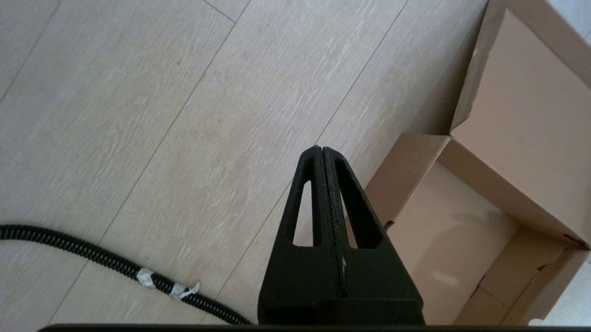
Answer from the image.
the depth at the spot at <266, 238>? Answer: 19.9 in.
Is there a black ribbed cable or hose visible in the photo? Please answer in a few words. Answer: Yes, there is.
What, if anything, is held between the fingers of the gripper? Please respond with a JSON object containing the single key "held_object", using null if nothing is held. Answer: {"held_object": null}
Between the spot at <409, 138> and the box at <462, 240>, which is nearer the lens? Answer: The spot at <409, 138>.
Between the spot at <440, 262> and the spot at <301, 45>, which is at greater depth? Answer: The spot at <440, 262>.
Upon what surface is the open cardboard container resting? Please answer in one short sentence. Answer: The open cardboard container is resting on the pale wood-look floor.
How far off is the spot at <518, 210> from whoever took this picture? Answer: 20.7 in.
